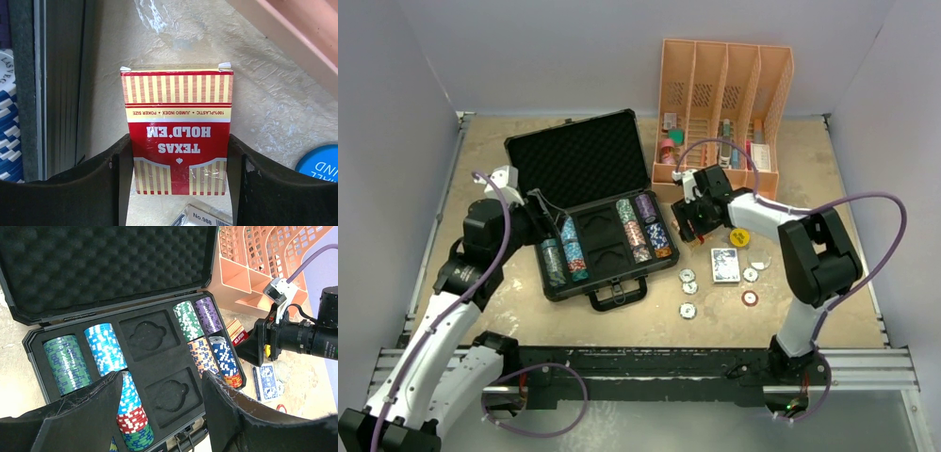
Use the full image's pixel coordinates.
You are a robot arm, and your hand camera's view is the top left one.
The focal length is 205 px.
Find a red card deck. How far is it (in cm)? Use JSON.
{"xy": [176, 107], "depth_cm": 11.8}
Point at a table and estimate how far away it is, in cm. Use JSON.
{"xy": [271, 113], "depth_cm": 14.3}
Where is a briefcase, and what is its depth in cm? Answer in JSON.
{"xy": [59, 80], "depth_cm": 9.8}
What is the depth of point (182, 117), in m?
0.121
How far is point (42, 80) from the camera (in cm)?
8.8
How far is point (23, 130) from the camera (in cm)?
9.3
